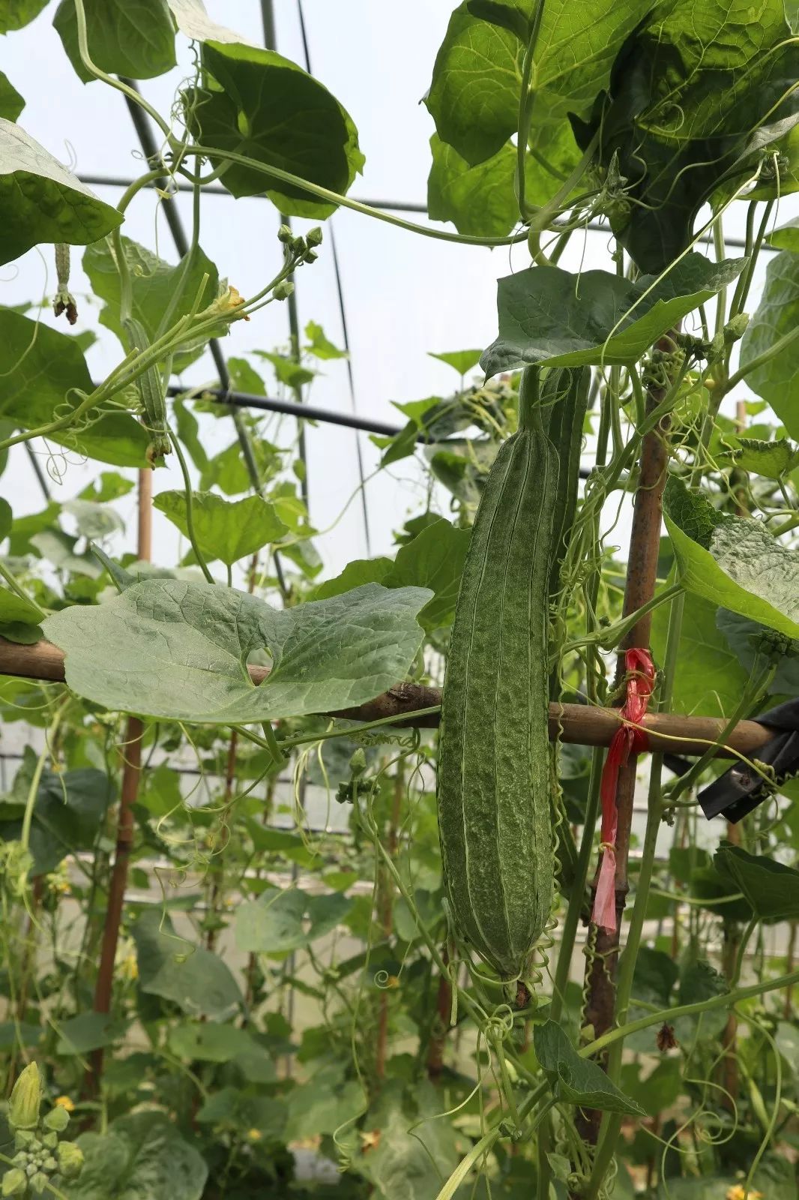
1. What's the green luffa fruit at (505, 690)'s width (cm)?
5.1 cm.
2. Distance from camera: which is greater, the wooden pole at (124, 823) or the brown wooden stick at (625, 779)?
The wooden pole.
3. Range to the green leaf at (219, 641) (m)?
0.621 m.
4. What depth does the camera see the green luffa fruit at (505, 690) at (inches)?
24.4 in.
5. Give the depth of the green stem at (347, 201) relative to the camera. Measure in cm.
70.5 cm.
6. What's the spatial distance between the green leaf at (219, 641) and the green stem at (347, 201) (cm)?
27.2 cm.
